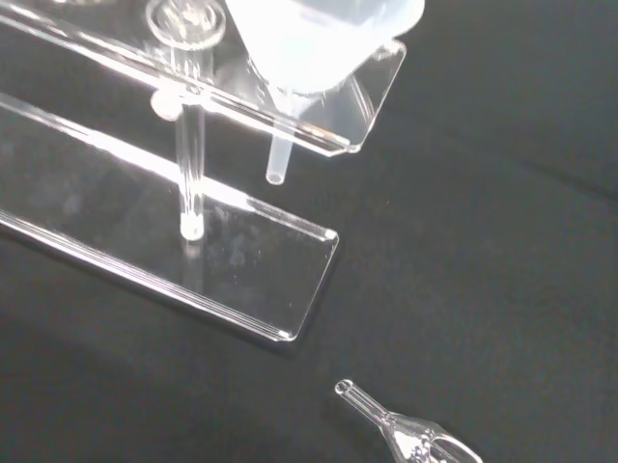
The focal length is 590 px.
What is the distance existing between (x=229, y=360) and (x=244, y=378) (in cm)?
1.6

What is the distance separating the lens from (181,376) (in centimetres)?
37.4

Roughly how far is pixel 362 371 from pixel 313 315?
51 mm

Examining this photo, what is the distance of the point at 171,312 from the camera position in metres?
0.40

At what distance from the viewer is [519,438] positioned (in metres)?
0.39

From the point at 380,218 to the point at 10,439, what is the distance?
0.956ft

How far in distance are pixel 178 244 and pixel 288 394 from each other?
0.13 meters

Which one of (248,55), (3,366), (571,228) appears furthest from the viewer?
(571,228)

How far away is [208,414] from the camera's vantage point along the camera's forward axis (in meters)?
0.36

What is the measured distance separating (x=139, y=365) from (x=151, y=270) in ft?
0.22

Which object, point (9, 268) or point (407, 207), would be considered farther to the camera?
point (407, 207)

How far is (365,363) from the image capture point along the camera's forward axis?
40.0 centimetres

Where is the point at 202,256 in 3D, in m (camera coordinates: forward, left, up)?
(0.422, 0.078, -0.017)

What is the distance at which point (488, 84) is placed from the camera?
1.899ft

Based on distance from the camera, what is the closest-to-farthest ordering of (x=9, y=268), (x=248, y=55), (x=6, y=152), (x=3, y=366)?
(x=248, y=55), (x=3, y=366), (x=9, y=268), (x=6, y=152)

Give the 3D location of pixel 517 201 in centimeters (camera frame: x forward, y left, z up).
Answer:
(50.2, -17.4, 2.7)

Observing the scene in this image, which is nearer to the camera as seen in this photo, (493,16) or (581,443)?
(581,443)

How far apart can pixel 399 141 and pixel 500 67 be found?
6.36 inches

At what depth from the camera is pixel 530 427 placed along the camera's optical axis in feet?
1.30

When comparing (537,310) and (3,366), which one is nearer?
(3,366)

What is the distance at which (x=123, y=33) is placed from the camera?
0.26 m

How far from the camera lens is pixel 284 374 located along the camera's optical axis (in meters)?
0.39

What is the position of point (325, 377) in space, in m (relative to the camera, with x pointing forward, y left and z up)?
(0.389, -0.009, -0.096)
